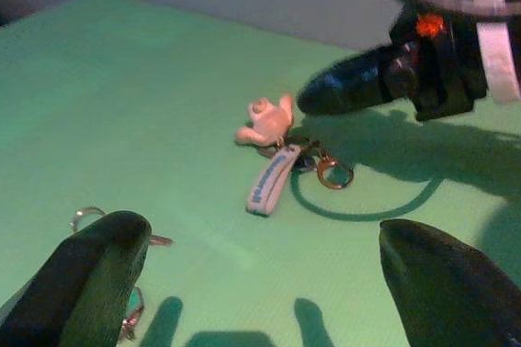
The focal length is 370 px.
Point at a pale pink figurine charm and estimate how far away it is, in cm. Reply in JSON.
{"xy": [268, 122], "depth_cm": 27.2}
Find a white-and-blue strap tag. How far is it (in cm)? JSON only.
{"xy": [270, 179], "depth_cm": 24.3}
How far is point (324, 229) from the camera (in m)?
0.224
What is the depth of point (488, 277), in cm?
6.7
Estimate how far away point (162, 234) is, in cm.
23.0
